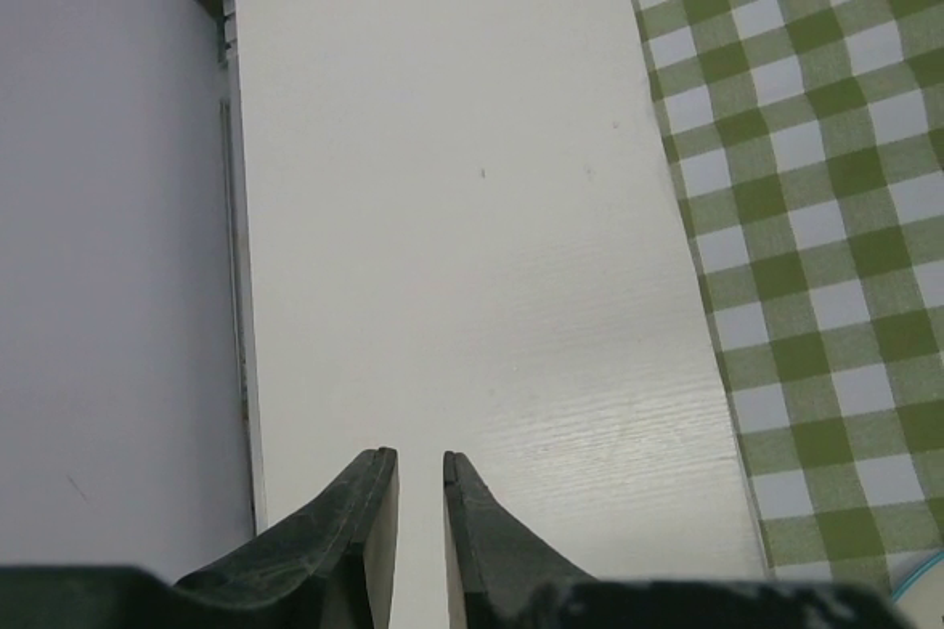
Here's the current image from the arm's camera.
Q: How far left or right of the fingertips is the green-and-white checked cloth seen at (800, 108)?
A: 212 mm right.
Q: How far forward along the approach axis does the green-and-white checked cloth seen at (800, 108) sit relative to the gripper's fingertips?
A: About 277 mm.
